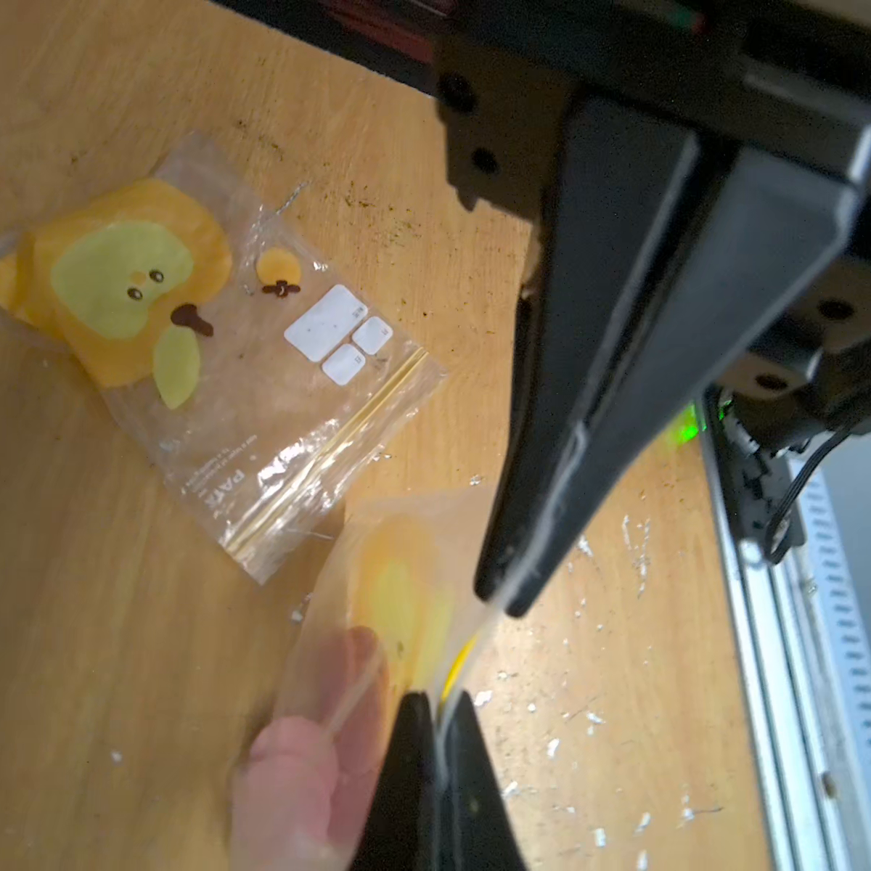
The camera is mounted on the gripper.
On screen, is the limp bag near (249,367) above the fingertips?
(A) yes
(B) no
A
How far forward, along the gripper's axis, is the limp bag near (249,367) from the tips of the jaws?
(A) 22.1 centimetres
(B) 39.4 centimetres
A
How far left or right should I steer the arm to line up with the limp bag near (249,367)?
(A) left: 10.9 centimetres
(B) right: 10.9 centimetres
A
